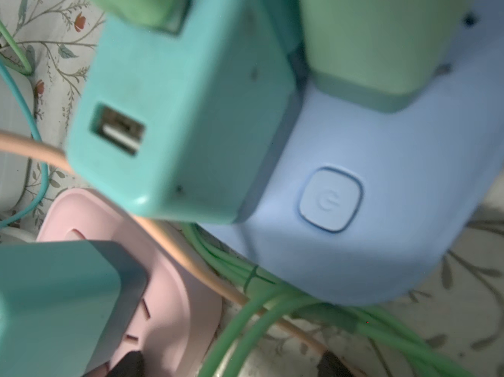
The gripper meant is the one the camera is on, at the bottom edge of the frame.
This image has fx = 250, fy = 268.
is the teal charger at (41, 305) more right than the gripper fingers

No

